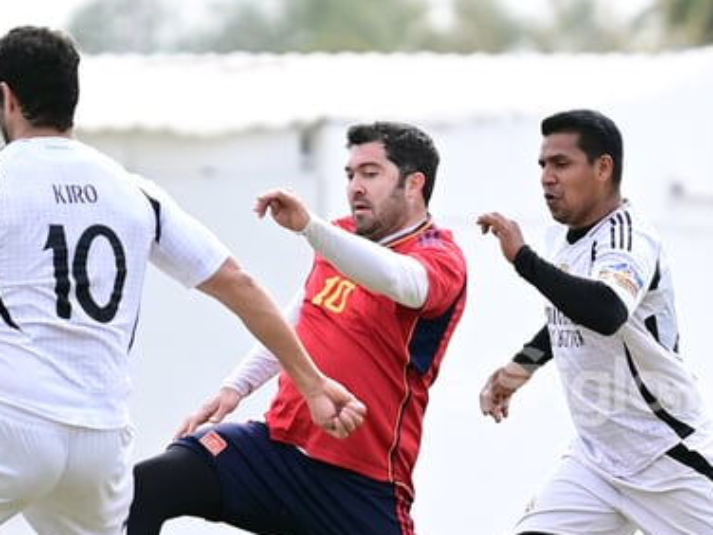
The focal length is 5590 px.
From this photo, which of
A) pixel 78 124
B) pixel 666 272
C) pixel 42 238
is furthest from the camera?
pixel 78 124

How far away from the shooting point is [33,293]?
15.5 metres

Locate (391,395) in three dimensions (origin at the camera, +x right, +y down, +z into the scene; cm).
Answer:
(11, 42, 1820)

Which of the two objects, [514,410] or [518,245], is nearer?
[518,245]

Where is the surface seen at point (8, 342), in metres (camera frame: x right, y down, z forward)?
(-0.96, 0.21, 15.55)

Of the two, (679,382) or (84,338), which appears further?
(679,382)

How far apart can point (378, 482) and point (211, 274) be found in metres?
2.28

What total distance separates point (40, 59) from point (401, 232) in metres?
2.87

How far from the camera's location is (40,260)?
1551 centimetres

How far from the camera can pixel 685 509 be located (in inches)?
741

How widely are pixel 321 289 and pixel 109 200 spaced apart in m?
3.08

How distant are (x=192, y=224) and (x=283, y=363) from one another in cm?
47

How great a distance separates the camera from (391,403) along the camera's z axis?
1819cm

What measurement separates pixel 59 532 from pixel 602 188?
124 inches

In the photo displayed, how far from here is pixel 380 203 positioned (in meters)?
18.2

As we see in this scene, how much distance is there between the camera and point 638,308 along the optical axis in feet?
60.9

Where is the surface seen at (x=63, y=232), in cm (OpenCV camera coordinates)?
(-81, -10, 1554)

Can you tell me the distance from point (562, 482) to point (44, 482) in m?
4.03

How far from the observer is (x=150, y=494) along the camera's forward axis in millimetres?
17976

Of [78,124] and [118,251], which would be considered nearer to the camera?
[118,251]

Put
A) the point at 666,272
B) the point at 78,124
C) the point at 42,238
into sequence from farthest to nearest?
1. the point at 78,124
2. the point at 666,272
3. the point at 42,238

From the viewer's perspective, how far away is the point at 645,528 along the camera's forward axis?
19.0 m

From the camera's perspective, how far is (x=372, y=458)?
17986 mm
